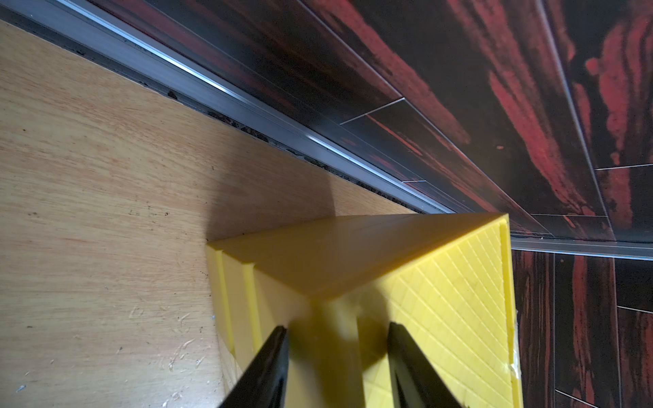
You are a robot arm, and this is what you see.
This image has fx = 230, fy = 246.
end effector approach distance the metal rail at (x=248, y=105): 26.6 centimeters
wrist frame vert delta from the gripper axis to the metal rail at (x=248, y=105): Up by 6.3 centimeters
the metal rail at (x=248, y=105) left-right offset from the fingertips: Left by 11.5 centimeters
